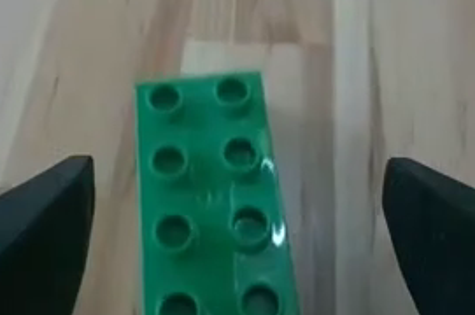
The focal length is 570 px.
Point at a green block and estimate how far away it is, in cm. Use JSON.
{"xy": [219, 284], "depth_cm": 11.4}
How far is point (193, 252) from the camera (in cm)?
11.7
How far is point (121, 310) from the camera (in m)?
0.13
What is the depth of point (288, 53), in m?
0.16
